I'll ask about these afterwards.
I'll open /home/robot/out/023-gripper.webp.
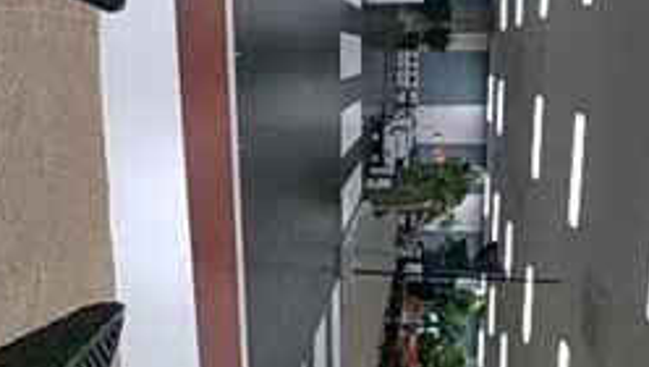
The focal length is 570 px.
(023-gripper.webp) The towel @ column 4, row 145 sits 0.3 meters from the camera.
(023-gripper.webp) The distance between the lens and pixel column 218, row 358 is 3.1 meters.
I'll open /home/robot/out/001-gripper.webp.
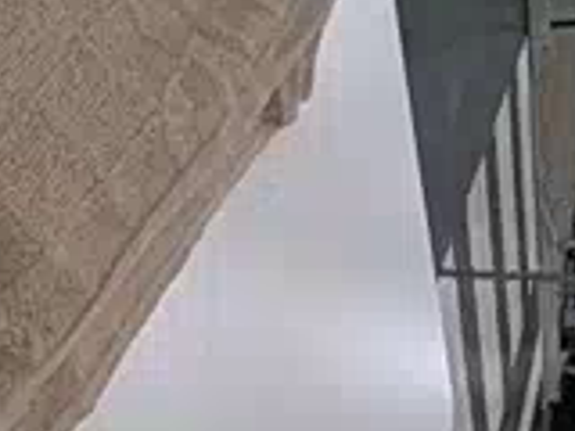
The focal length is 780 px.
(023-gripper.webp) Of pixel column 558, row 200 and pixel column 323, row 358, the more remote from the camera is pixel column 558, row 200.
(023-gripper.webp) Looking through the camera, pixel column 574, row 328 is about 6.3 meters away.
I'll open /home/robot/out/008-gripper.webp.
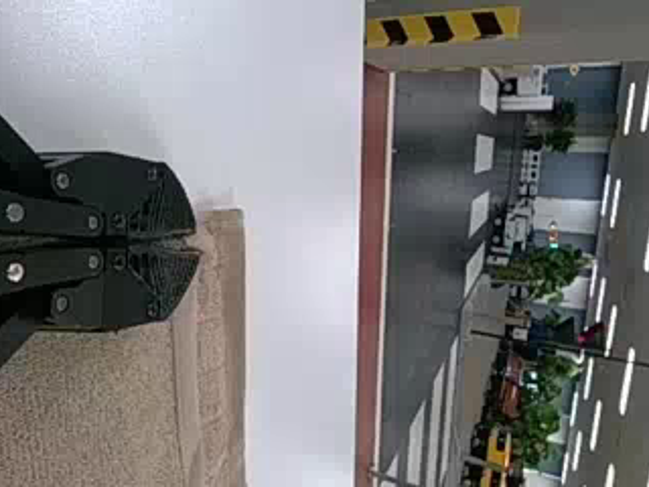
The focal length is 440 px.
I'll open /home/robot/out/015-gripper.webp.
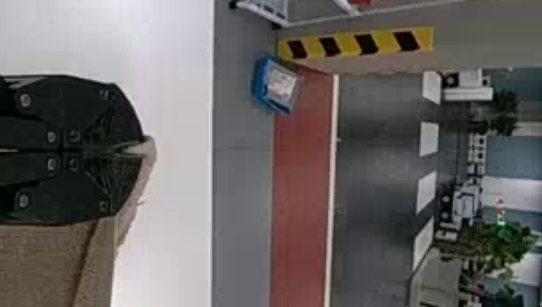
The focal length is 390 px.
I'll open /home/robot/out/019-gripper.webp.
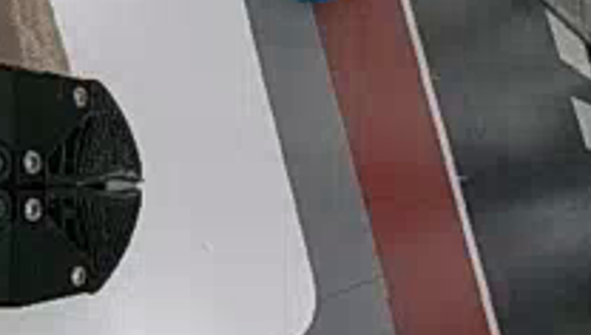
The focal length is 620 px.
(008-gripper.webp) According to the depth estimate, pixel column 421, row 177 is 3.8 meters from the camera.
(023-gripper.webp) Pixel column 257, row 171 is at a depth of 3.7 meters.
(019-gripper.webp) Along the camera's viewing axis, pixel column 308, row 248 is 1.9 meters out.
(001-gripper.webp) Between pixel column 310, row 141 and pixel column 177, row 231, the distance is 0.2 meters.
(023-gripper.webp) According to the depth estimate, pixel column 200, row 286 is 2.8 meters from the camera.
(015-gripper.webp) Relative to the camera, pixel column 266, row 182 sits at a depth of 2.1 meters.
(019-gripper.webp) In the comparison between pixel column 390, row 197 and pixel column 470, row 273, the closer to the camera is pixel column 390, row 197.
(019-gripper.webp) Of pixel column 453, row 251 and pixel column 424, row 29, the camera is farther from pixel column 424, row 29.
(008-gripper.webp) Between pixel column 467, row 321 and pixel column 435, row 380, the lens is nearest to pixel column 435, row 380.
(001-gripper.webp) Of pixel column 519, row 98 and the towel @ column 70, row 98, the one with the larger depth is pixel column 519, row 98.
